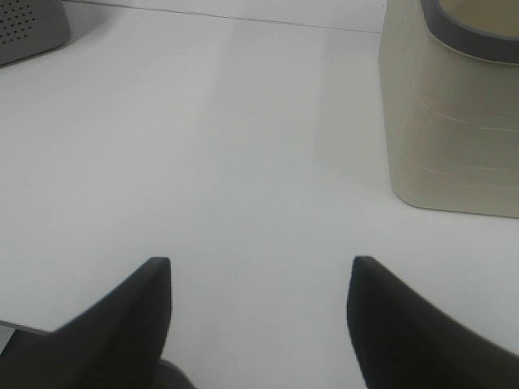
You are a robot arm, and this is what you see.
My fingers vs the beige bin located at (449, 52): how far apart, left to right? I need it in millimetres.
right: 143 mm
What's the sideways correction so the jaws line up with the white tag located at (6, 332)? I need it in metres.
left: 0.218 m
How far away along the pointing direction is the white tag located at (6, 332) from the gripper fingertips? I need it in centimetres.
19.0 cm
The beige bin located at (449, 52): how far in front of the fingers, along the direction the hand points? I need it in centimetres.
20.9 cm
